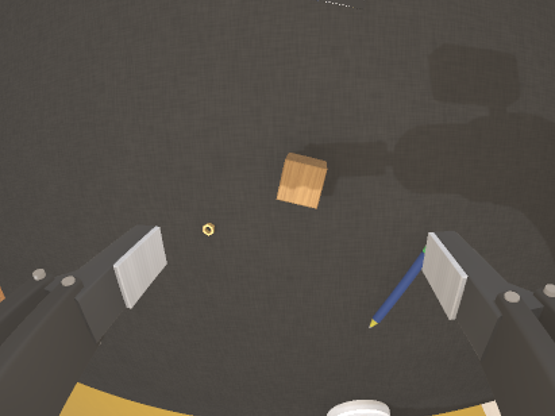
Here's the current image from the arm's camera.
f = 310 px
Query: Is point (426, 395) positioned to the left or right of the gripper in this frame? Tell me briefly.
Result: For point (426, 395), it's right.
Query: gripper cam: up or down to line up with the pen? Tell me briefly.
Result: Should be down.
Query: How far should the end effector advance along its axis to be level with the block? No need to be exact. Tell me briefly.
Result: That'd be 4 in.
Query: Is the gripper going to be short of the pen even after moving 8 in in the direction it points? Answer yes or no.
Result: no
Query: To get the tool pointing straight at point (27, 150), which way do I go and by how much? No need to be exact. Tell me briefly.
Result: Roughly 13 in left and 1 in up.
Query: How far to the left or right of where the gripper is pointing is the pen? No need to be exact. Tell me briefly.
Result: It comes to 3 in right.
